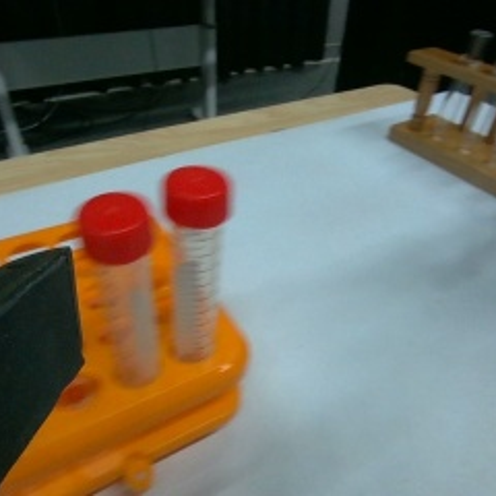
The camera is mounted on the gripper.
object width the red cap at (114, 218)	0.018 m
